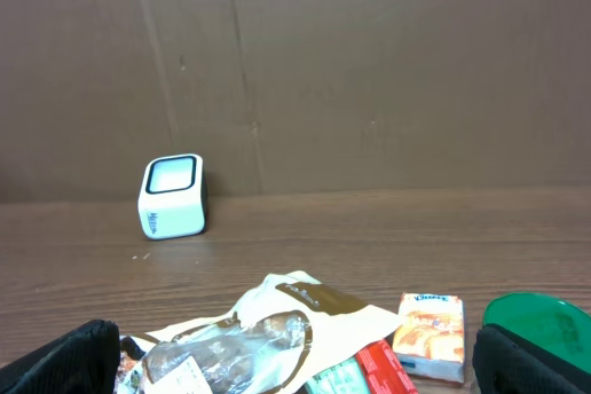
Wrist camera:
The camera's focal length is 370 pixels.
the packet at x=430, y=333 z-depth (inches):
11.6
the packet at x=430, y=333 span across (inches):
2.0
